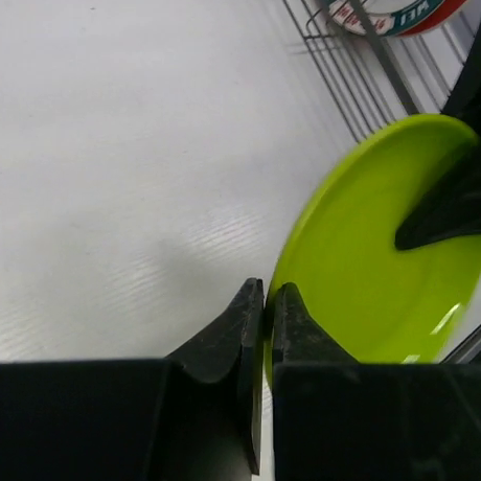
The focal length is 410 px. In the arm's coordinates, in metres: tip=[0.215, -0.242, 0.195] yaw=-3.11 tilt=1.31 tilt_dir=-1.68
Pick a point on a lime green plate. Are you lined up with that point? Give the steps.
Lime green plate: pixel (392, 305)
Going straight down, the gripper lands at: (163, 349)
Error right in the picture ≈ 0.082 m
Error up in the picture ≈ 0.008 m
Picture right, in the arm's axes = (cos(yaw), sin(yaw)) = (cos(-3.11), sin(-3.11)) = (-1.000, -0.032)
Picture up, in the arm's axes = (-sin(yaw), cos(yaw)) = (0.032, -1.000)
Move = error right * picture right + error up * picture up = 0.082 * (-1.000, -0.032) + 0.008 * (0.032, -1.000) = (-0.082, -0.011) m
Target = tip + move = (0.215, -0.242) + (-0.082, -0.011) = (0.133, -0.253) m
Distance to move = sqrt((-0.082)^2 + (-0.011)^2) = 0.083 m
Lined up (within 0.02 m)? 0.083 >= 0.02, so no
